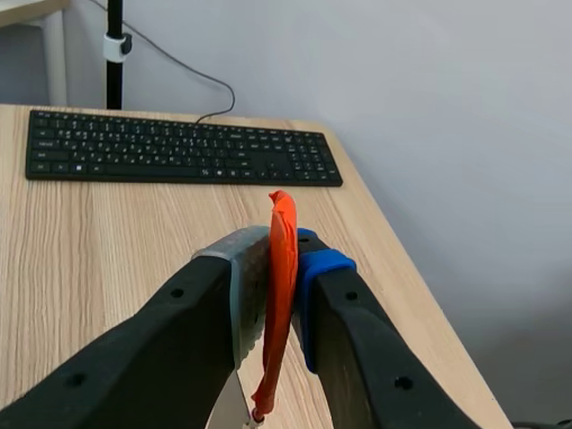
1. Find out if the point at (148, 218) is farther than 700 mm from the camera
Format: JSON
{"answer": false}
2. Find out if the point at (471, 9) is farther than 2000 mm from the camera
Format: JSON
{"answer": false}
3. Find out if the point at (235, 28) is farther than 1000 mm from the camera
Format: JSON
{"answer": false}
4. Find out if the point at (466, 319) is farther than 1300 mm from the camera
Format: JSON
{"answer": false}
